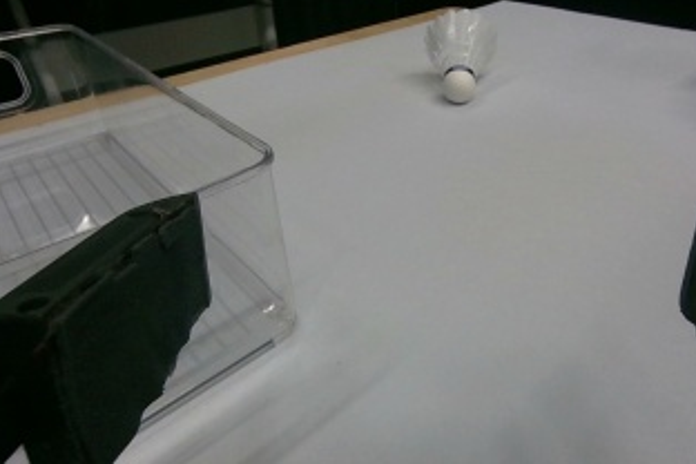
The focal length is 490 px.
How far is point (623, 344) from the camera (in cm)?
18.8
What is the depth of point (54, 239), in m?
0.244
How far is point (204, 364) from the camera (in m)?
0.176
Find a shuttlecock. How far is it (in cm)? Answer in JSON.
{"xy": [458, 54], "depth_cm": 39.5}
